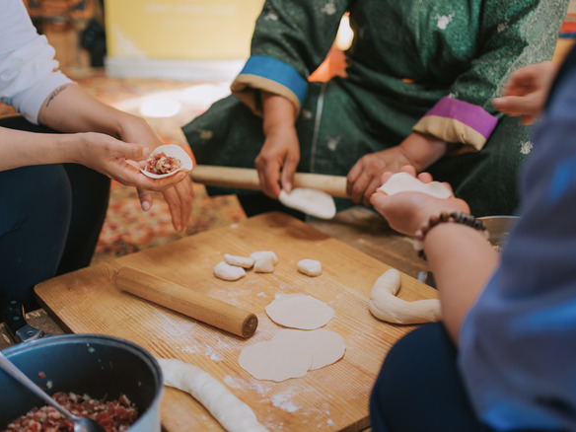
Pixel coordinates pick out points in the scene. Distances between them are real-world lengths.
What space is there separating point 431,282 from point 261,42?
36.6 inches

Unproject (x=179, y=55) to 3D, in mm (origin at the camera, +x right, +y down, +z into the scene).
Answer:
(-1003, -1475, 5056)

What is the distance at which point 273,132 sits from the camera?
5.18ft

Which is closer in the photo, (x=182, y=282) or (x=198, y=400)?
(x=198, y=400)

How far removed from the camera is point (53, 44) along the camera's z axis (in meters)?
4.95

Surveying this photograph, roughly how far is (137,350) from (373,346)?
1.49ft

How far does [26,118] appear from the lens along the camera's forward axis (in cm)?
137

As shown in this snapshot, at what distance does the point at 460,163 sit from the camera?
5.27 ft

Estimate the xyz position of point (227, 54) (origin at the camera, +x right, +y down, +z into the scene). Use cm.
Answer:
(-55, -148, 502)

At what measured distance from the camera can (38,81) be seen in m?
1.35

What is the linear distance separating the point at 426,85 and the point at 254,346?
1.08 meters

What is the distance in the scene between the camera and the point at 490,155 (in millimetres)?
1528

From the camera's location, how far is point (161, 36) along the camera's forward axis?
198 inches

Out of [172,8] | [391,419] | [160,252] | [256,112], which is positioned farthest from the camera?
[172,8]

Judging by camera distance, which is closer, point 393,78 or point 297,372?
point 297,372

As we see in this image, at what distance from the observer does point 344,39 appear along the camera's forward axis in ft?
11.1

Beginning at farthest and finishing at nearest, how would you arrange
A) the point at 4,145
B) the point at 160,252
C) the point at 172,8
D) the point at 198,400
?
the point at 172,8
the point at 160,252
the point at 4,145
the point at 198,400

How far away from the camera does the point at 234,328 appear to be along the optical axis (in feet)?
3.28

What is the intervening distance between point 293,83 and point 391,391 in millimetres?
1168

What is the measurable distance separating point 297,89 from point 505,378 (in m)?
1.32

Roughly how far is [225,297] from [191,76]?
4.14 meters

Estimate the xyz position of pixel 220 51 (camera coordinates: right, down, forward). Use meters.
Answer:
(-0.62, -1.50, 5.02)
